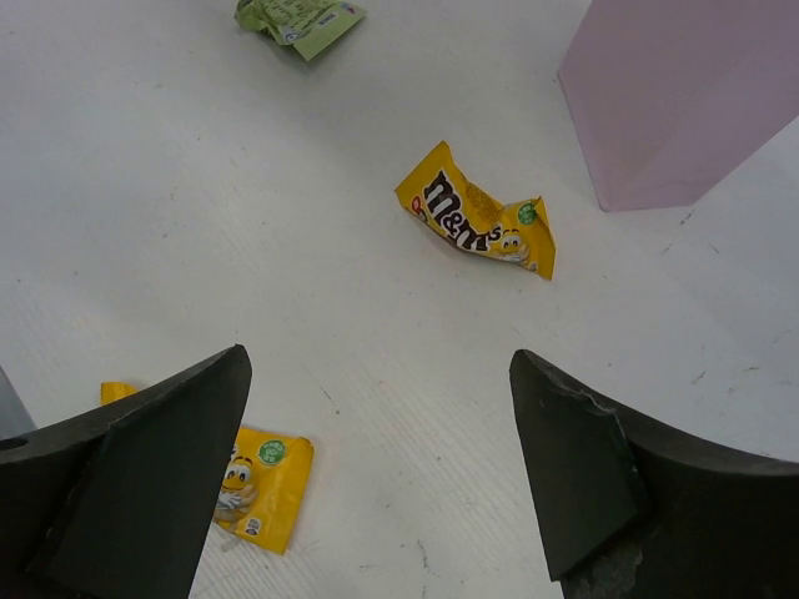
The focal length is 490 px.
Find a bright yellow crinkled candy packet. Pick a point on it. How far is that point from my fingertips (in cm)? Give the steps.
Where the fingertips would meet: at (379, 361), depth ~ 14.9 cm
Bright yellow crinkled candy packet: at (512, 233), depth ~ 34.1 cm
Forward = object depth - fingertip depth = 34.1 - 14.9 = 19.2 cm
Right of the fingertips ~ 8.5 cm
Down from the fingertips ~ -6.7 cm
Straight-line distance = sqrt(forward**2 + right**2 + down**2) = sqrt(19.2**2 + 8.5**2 + (-6.7)**2) = 22.0 cm
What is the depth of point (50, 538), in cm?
6.6
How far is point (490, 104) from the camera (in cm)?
42.5
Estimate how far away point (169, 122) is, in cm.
39.7
